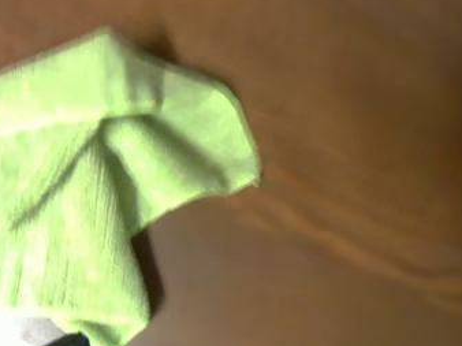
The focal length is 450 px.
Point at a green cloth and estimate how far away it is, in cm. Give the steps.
Position in the image: (94, 137)
Edges: (7, 310), (134, 50)
Size in pixels = sqrt((134 - 7)^2 + (310 - 50)^2) = 289 px
True size: about 21.5 cm
Depth = focal length * true size / size in pixels = 450 * 21.5 / 289 = 33.5 cm
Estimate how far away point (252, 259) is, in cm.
37.0
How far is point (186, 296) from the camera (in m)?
0.359
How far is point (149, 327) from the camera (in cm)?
35.3
